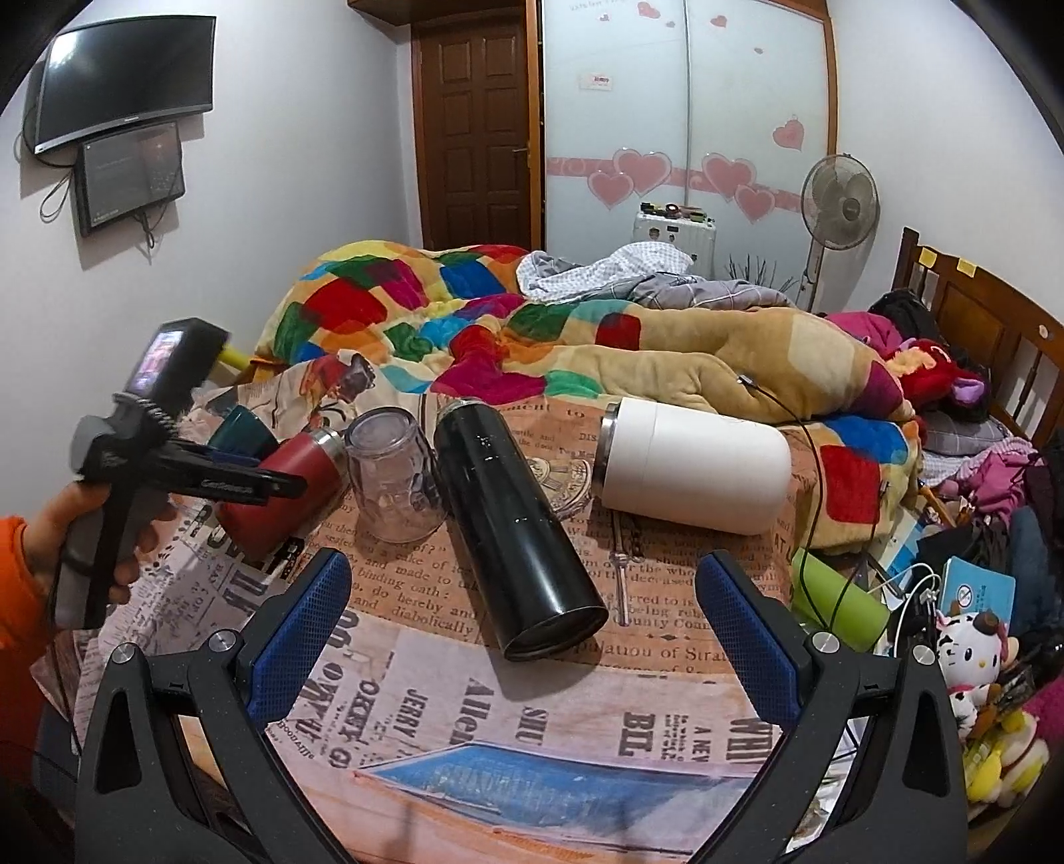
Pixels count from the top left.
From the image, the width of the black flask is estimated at 0.058 m.
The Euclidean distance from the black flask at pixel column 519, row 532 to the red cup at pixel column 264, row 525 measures 0.201 m.
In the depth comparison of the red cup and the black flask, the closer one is the black flask.
